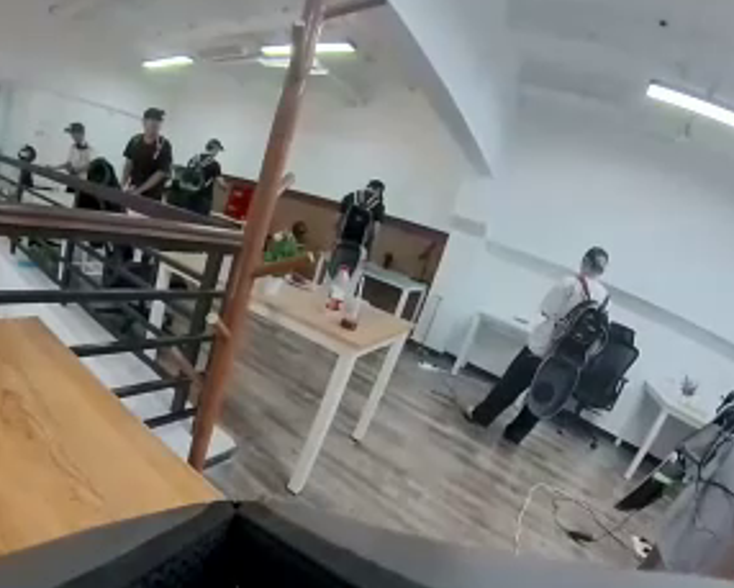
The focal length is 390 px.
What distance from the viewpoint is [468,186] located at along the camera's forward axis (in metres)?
4.39

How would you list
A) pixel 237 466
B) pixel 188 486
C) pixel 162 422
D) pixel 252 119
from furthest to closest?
1. pixel 252 119
2. pixel 237 466
3. pixel 162 422
4. pixel 188 486

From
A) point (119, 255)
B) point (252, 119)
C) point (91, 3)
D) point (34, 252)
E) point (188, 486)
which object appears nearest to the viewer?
point (188, 486)

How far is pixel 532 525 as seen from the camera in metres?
2.13

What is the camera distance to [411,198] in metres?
4.78

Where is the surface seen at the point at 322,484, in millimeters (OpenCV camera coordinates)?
(-180, 923, 1772)

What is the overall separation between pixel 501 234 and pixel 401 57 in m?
2.73

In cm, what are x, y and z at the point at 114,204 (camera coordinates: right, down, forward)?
(-143.2, -55.8, 190.0)

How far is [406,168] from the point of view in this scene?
477.3cm

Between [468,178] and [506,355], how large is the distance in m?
1.96

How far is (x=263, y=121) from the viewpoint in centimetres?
517.7

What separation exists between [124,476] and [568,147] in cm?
478.9

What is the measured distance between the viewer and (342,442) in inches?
85.76

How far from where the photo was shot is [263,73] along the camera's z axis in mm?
5130

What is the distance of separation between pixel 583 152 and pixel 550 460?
119.40 inches

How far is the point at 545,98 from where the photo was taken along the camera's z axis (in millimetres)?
4114

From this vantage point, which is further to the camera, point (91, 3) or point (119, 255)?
point (91, 3)

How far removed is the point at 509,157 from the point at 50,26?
21.094 feet

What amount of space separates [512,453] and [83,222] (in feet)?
10.35

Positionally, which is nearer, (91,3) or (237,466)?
(237,466)

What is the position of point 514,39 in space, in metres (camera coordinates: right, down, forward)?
(1.475, -2.294, 3.363)

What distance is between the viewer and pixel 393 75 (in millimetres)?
4494

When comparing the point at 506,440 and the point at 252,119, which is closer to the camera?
the point at 506,440
